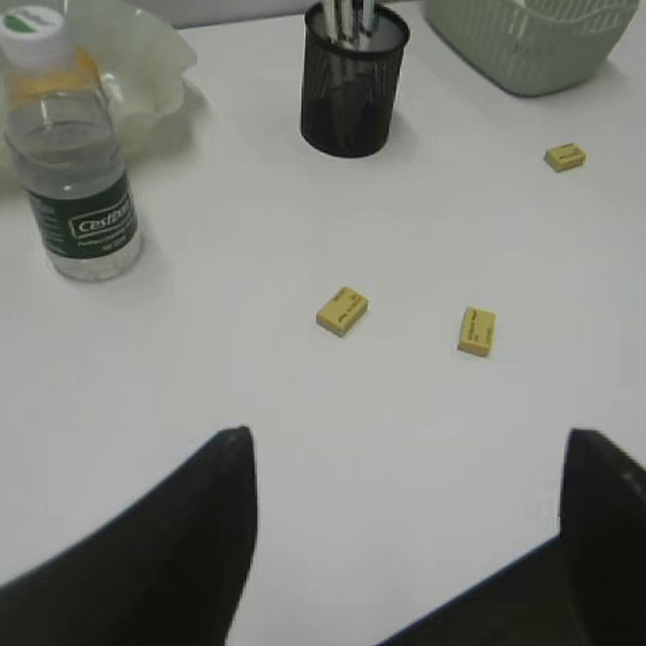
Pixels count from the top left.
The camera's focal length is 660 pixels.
TCP correction for the bottle - 182 mm to the left; 15 mm up
the pen holder near (349, 81) side-to-side offset - 39 mm to the left
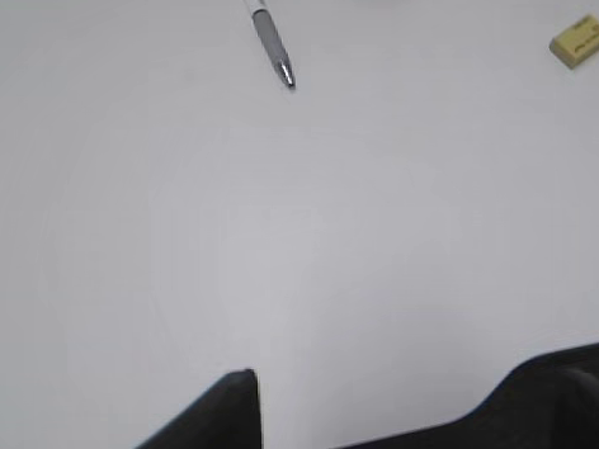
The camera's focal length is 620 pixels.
TCP correction for the grey pen near (263, 18) - 85 mm to the left; 69 mm up
